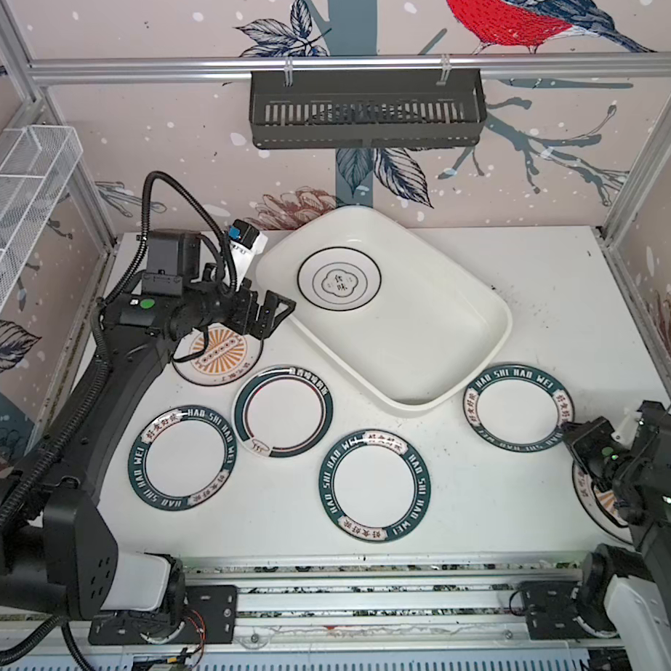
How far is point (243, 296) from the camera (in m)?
0.71
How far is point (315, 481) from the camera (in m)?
0.86
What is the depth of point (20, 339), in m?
0.96
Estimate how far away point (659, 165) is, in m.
1.09
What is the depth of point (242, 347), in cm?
103.4
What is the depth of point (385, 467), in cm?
88.8
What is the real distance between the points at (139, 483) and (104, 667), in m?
0.24
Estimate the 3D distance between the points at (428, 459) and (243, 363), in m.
0.38
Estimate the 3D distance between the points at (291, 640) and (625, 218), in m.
1.08
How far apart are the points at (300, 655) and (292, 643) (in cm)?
1.9
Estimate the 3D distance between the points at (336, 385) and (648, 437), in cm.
50.0
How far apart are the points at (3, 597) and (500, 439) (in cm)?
69.9
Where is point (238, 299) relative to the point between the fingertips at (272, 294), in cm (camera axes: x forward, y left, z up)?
-9.9, 3.4, -0.3
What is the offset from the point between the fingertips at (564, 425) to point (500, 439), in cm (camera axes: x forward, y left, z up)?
0.6, 10.3, -2.4
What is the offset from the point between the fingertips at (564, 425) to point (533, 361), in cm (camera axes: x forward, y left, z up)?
15.5, -0.9, 8.1
